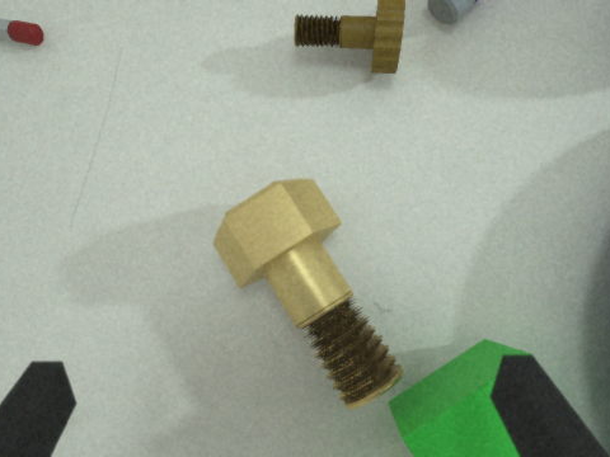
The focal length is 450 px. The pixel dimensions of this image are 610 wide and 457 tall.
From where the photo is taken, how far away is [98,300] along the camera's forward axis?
15.1 centimetres

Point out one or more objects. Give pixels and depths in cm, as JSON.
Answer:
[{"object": "block", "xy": [456, 408], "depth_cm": 10.4}, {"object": "bolt", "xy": [308, 282], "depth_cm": 12.1}]

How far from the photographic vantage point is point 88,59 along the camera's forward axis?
165 millimetres

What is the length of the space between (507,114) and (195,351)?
128 millimetres

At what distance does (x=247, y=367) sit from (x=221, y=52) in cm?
11.0

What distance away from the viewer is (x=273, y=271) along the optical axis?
0.124 meters

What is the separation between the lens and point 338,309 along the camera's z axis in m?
0.122

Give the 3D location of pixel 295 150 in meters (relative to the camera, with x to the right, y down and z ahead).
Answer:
(-0.003, -0.027, 0.153)

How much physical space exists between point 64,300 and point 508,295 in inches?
5.77

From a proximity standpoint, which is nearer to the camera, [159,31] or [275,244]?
[275,244]

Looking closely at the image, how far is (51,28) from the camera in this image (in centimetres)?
16.8

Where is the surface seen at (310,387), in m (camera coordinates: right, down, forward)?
(0.002, 0.050, 0.141)

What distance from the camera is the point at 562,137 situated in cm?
14.6

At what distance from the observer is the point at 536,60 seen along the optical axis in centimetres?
15.0

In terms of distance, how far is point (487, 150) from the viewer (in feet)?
0.483

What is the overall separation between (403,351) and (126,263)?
3.79 inches
